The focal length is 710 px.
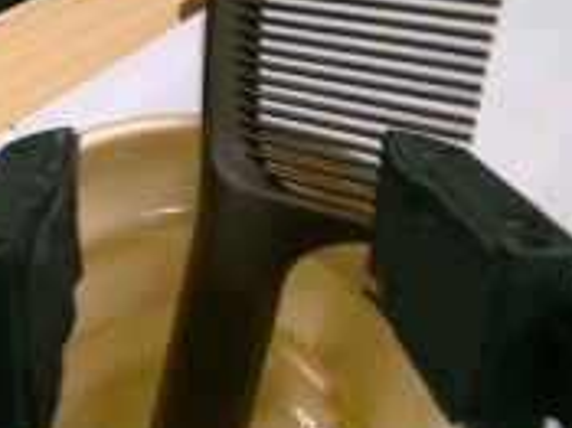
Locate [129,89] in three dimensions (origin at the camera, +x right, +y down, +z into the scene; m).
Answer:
(-0.065, -0.051, 0.286)

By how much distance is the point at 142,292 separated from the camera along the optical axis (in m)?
0.16

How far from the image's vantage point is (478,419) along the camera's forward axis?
8.5 cm

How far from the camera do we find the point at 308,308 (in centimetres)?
18.2

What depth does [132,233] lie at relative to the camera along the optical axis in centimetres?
15.1

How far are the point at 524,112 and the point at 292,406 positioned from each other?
0.17 meters

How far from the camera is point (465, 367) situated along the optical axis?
0.276 feet

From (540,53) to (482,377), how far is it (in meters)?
0.28

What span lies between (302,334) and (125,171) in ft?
0.24

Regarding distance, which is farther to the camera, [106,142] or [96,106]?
[96,106]

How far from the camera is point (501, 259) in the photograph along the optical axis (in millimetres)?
78

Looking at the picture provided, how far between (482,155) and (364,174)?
0.19 metres

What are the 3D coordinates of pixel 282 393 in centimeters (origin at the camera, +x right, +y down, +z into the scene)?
(-0.2, 5.1, 20.4)

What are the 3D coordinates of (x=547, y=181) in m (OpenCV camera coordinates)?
(0.096, -0.013, 0.281)

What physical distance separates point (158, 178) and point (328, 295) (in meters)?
0.05

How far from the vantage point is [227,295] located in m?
0.12

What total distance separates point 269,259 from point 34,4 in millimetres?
296

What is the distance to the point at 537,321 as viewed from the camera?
0.08 meters

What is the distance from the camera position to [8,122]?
0.29 m
